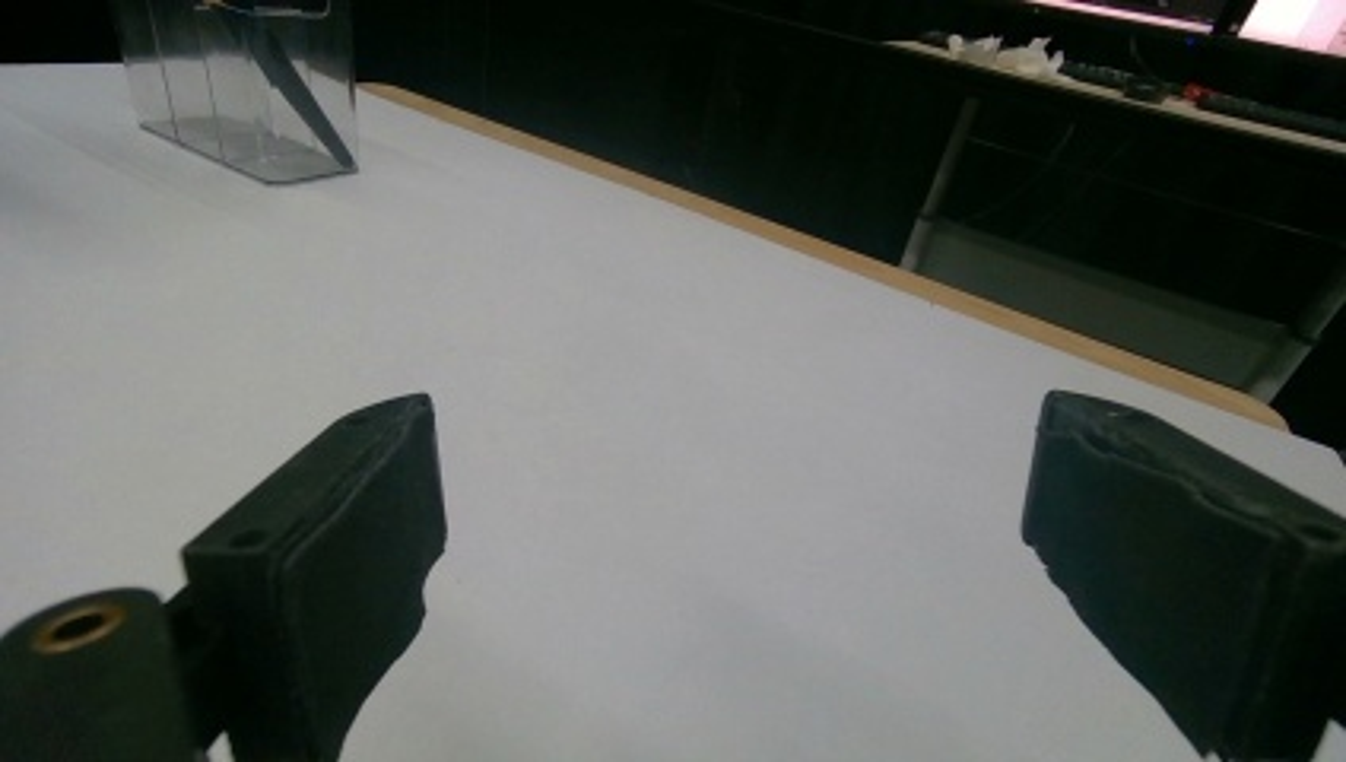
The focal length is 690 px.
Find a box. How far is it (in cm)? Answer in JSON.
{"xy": [239, 87], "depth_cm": 35.5}
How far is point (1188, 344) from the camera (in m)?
1.524
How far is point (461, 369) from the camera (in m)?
0.262
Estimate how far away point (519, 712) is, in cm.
15.4
